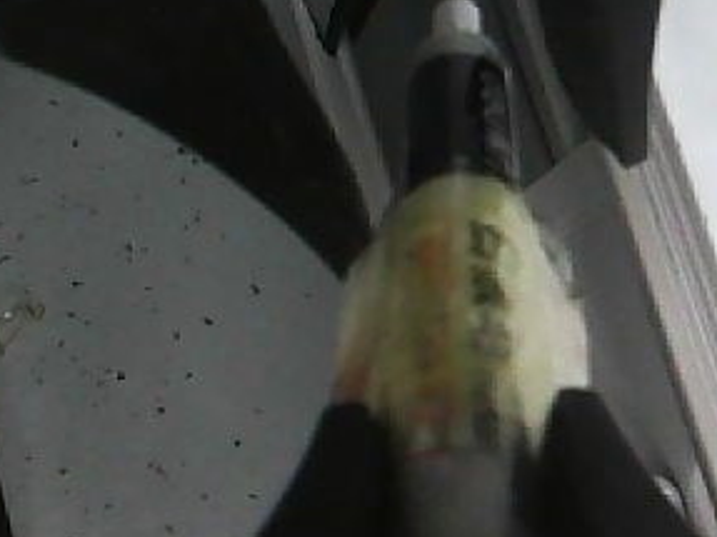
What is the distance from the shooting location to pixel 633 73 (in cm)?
14.9

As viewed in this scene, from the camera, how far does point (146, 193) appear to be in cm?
109.3

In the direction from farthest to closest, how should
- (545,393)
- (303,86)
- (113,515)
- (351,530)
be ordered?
(113,515) → (303,86) → (545,393) → (351,530)

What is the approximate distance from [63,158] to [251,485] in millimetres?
326

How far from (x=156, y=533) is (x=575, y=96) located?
0.93m

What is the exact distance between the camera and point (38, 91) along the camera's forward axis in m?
1.10

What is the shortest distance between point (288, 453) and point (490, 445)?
38.41 inches

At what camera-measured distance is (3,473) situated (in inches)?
40.44

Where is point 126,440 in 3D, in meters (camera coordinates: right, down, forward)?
(-0.190, 0.141, 1.049)

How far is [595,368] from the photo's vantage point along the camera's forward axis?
1.497 ft

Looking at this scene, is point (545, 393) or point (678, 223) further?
point (678, 223)

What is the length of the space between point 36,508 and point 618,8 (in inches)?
37.74

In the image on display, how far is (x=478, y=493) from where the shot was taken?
10.1cm

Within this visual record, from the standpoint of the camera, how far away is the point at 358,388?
0.12 m

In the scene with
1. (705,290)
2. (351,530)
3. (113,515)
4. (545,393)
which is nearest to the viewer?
(351,530)

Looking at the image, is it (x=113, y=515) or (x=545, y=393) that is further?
(x=113, y=515)

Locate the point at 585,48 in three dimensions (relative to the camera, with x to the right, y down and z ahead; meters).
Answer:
(0.029, -0.028, 0.151)

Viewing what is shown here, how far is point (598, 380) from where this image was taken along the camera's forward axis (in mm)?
457

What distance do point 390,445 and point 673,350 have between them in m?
0.19

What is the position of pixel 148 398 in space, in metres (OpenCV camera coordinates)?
(-0.175, 0.107, 1.059)

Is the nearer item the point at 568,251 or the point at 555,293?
the point at 555,293

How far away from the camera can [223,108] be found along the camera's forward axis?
13.3 centimetres
